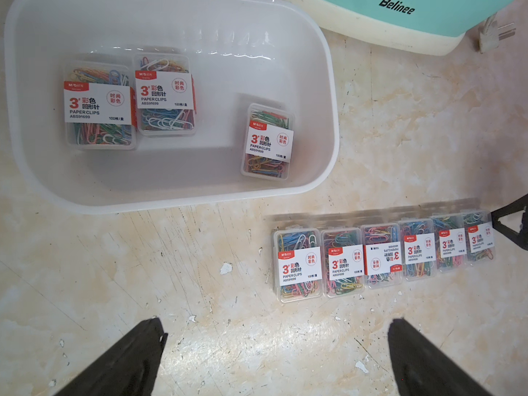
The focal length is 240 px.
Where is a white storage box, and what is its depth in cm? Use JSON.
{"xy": [330, 101], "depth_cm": 22.8}
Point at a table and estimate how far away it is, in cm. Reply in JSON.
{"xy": [209, 337], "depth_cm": 24.8}
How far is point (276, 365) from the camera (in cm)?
26.5
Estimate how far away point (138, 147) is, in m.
0.23
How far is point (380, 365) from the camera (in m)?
0.30
